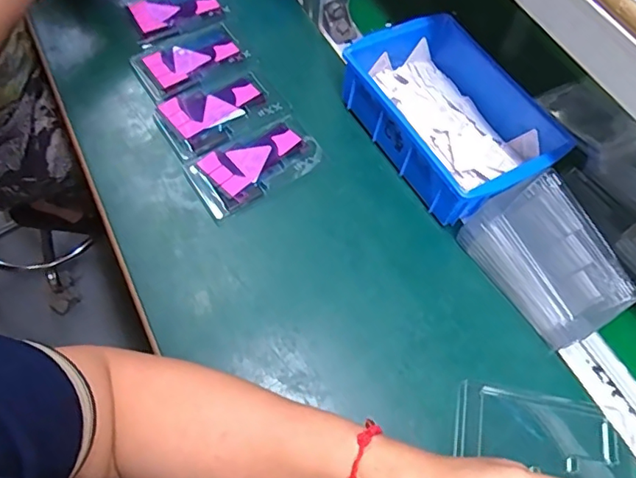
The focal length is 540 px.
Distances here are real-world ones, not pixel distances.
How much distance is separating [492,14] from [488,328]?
58.3 cm

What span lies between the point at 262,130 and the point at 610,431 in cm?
40.1

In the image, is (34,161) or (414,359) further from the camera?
(34,161)

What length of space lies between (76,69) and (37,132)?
6.72 inches

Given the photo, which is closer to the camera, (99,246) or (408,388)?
(408,388)

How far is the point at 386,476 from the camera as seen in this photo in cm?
32.8

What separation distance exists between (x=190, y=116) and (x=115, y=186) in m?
0.10

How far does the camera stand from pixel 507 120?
54.5 centimetres

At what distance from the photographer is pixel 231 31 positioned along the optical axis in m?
0.61

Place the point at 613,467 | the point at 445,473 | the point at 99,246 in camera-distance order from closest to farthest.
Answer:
1. the point at 445,473
2. the point at 613,467
3. the point at 99,246

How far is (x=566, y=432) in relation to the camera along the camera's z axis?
0.43m

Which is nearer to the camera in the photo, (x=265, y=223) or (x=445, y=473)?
(x=445, y=473)

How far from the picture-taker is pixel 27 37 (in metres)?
0.70

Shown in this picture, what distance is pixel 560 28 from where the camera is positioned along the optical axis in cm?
42.4

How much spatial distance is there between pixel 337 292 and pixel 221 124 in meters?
0.21

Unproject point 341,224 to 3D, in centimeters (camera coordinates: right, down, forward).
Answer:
(2.2, -1.4, 50.1)

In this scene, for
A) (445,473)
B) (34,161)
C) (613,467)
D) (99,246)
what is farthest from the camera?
(99,246)

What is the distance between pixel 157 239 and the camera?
48.5 cm

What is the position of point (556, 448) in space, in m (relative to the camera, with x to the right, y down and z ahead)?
(0.183, 0.161, 0.427)

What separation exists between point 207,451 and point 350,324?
0.533 feet

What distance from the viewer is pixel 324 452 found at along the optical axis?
0.34 metres

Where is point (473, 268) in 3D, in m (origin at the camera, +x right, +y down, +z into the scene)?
(0.139, 0.026, 0.493)

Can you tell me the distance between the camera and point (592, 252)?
46.2 centimetres
